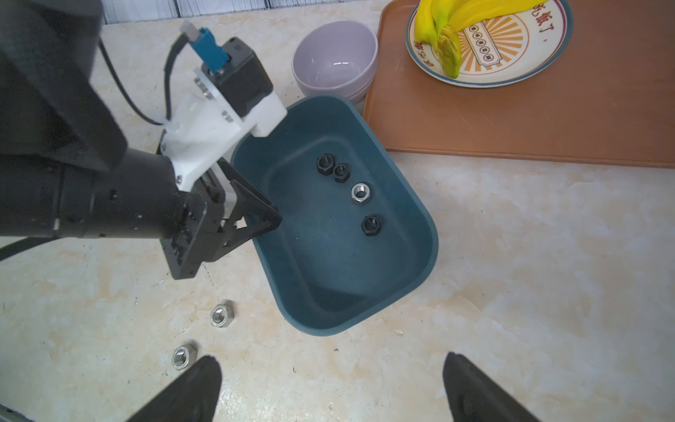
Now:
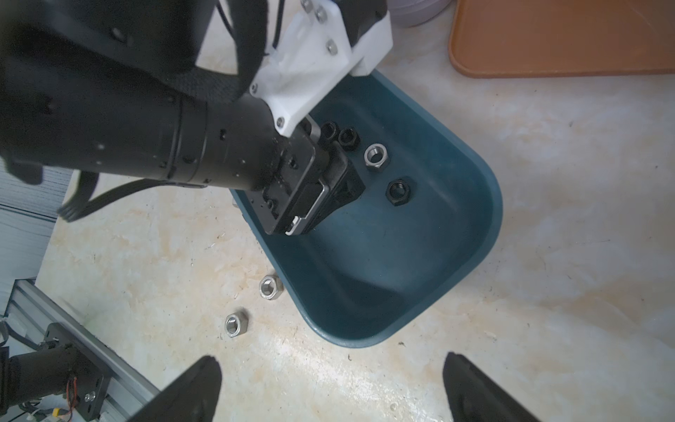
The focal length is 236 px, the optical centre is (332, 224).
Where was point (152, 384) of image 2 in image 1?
out of view
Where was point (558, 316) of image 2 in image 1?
[439, 311]
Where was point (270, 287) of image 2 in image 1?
[221, 316]
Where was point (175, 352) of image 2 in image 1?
[109, 400]
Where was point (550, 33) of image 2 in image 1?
[421, 126]
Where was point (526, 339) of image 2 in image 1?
[421, 332]
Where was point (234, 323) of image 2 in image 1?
[182, 355]
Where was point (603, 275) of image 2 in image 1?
[461, 280]
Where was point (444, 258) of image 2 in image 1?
[365, 277]
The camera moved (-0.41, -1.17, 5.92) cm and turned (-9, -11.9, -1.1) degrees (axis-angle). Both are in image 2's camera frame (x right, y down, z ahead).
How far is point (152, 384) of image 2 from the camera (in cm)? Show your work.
In image 1: out of view, so can't triangulate
Estimated depth: about 32.2 cm
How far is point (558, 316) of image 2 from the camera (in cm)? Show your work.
In image 1: (439, 311)
Lens distortion: small, but non-square pixels can throw off triangulation
Estimated depth: about 17.3 cm
